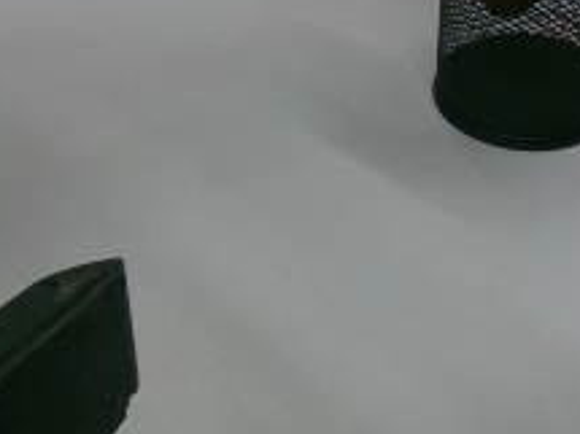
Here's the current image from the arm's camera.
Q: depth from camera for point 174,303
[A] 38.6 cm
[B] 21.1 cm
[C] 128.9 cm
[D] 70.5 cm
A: B
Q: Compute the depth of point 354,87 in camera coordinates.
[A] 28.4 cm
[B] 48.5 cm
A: A
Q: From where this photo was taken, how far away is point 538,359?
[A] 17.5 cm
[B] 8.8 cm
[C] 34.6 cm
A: A
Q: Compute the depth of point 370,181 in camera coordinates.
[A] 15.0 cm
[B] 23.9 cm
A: B
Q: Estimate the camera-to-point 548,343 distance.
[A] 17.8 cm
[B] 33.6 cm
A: A
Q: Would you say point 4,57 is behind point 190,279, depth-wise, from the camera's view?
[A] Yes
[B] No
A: A
